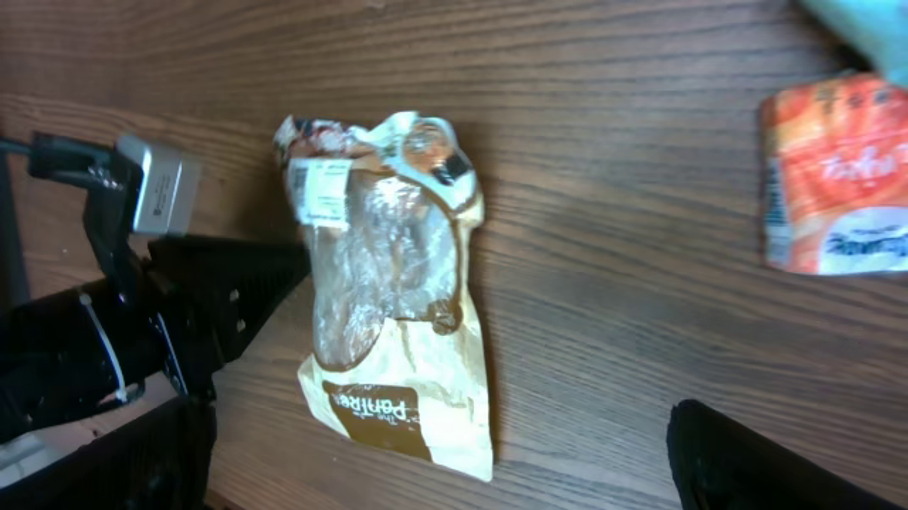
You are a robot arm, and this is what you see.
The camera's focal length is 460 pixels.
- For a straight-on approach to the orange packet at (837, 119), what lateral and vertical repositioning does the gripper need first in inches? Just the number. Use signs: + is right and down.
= +5.8, -1.8
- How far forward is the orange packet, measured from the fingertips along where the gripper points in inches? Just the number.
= 4.2
